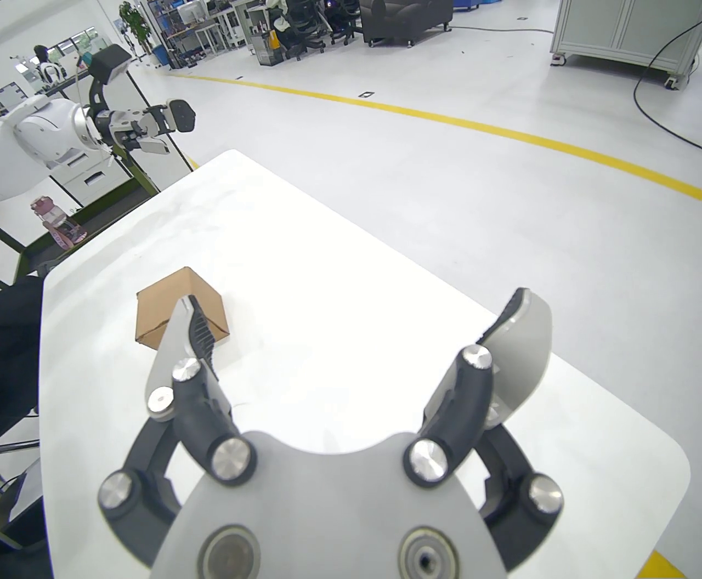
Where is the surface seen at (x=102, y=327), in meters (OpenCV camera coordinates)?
(-0.436, 0.095, 0.444)

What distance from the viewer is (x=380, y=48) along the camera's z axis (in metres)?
3.044

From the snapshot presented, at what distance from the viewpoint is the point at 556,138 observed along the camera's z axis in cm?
145.3

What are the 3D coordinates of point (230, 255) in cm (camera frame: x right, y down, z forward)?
(-21.2, -3.6, 47.8)

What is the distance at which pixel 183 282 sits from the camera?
1.131 ft

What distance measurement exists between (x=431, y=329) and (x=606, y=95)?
2545 millimetres

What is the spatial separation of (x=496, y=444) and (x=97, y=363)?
56.6cm

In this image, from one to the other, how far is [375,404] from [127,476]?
0.836ft

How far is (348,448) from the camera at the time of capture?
26.1 cm

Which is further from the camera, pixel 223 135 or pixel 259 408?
pixel 223 135

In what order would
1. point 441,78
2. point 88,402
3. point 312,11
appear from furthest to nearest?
point 312,11 > point 441,78 > point 88,402

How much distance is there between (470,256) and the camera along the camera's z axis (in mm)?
1107

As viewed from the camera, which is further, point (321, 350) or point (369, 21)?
point (369, 21)

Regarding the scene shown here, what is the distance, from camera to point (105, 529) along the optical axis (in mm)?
260

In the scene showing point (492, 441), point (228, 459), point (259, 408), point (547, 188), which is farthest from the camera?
point (547, 188)

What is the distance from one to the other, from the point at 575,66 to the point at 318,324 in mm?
3133

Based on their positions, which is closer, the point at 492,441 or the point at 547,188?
the point at 492,441

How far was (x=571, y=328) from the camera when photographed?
0.847 m

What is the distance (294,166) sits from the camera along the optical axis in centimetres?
179.6

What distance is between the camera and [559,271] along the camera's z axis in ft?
3.205

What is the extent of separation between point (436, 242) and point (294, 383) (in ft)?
3.394

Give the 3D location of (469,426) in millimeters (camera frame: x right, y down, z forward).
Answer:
(31, 38, 64)

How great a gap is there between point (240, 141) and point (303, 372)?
2.376 m
